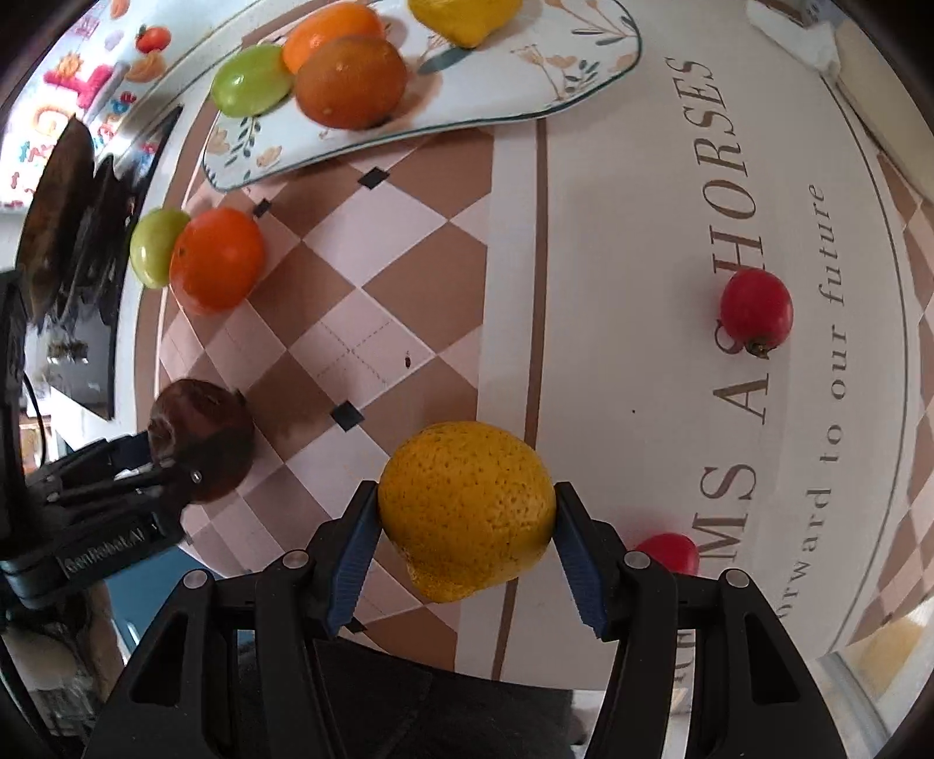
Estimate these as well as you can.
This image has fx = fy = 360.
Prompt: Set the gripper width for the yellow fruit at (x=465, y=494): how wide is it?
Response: Around 4.6 centimeters.

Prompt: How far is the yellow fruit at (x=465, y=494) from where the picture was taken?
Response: Around 8.6 centimeters.

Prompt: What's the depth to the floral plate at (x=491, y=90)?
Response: Around 12.7 centimeters.

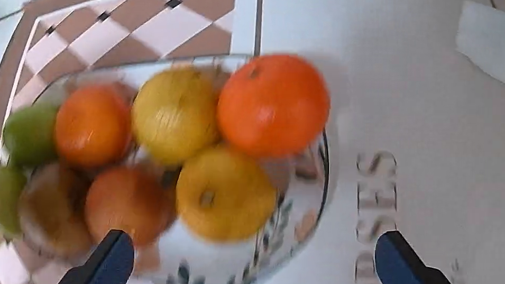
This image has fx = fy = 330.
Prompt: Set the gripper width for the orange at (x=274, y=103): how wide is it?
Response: Around 5.9 centimeters.

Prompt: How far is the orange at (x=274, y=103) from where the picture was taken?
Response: Around 15.9 centimeters.

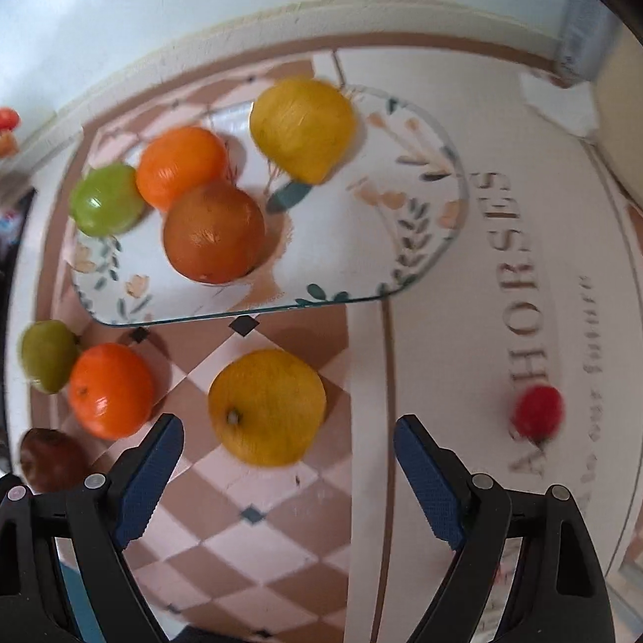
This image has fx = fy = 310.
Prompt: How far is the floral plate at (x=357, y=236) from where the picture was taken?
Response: Around 16.4 centimeters.

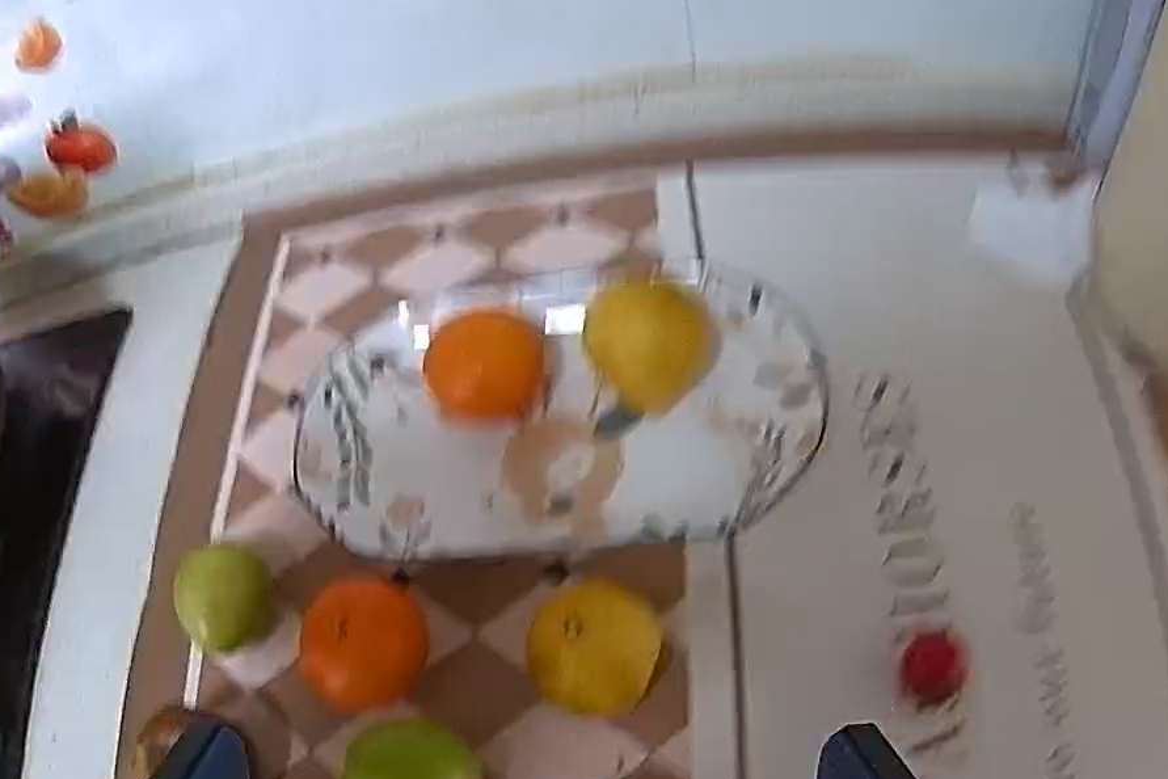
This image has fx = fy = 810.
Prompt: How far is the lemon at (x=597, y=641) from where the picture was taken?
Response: Around 31.9 centimeters.

